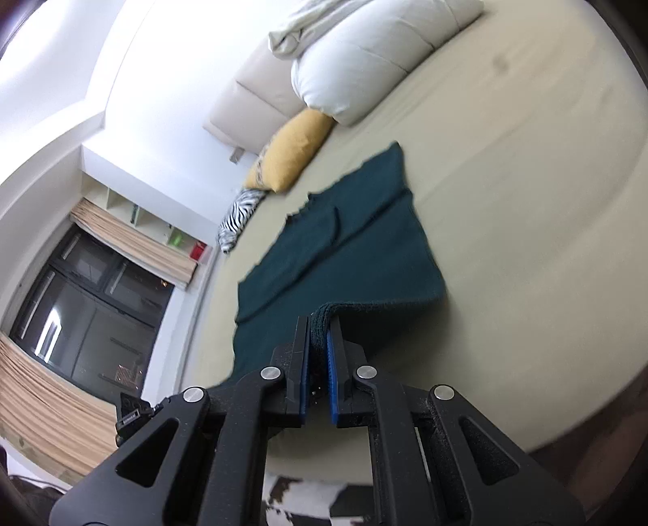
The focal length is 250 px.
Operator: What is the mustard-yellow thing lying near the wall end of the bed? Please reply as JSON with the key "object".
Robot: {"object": "pillow"}
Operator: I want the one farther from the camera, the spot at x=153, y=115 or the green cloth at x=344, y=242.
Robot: the spot at x=153, y=115
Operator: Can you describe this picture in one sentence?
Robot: A black two-fingered gripper holds the edge of a dark green garment lying on a bed with a pale beige sheet, with pillows, white bedding and a dark-framed window in the background.
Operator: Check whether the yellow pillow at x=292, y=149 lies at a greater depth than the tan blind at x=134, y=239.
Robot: no
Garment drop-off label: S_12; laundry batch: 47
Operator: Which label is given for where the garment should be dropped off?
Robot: Label S_12
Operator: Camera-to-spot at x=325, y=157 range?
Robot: approximately 669 millimeters
